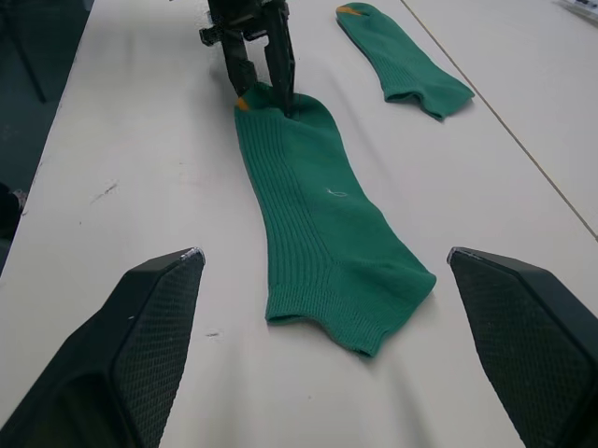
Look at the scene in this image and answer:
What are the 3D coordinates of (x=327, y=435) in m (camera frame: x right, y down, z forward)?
(0.013, 0.095, 0.162)

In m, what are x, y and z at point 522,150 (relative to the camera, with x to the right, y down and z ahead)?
(0.206, -0.066, 0.331)

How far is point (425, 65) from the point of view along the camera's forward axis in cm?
39.0

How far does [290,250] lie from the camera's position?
21.3 centimetres

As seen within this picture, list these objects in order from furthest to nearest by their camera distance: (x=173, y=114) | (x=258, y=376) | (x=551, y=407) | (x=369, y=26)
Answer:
(x=369, y=26), (x=173, y=114), (x=258, y=376), (x=551, y=407)

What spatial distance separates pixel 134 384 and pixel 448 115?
356 mm

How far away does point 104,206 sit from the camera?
222mm

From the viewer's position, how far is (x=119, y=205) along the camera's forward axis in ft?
0.74

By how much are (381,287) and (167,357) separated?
154 millimetres

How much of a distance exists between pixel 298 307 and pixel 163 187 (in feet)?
0.40

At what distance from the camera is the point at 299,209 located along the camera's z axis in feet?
0.77

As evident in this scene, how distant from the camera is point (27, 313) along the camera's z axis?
17.7cm

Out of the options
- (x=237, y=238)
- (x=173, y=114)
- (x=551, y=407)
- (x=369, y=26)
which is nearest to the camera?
(x=551, y=407)

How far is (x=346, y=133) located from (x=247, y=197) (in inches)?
4.36

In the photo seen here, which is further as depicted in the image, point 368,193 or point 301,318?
point 368,193

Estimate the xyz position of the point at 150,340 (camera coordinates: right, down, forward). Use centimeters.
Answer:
(-2.8, 2.2, 6.8)

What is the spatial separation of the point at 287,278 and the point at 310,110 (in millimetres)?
161

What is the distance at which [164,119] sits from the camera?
278 mm

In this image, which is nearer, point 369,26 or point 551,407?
point 551,407

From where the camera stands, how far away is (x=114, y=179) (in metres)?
0.24

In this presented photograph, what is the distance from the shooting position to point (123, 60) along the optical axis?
31.9 centimetres

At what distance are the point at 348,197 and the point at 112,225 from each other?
15.0 cm

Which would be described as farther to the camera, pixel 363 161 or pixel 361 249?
pixel 363 161
